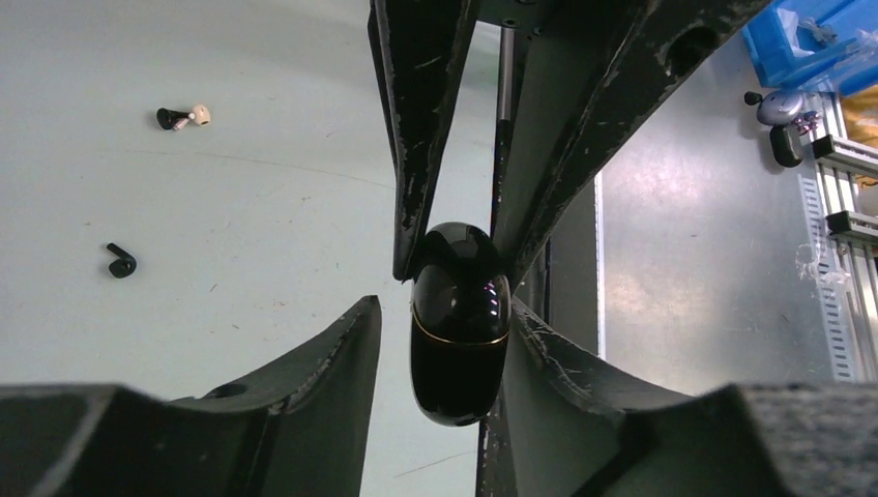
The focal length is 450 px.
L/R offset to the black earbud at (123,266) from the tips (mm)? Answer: 247 millimeters to the left
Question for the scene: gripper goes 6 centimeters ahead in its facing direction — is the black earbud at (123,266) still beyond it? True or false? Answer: true
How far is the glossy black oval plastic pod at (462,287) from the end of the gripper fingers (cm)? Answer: 5.1 centimeters
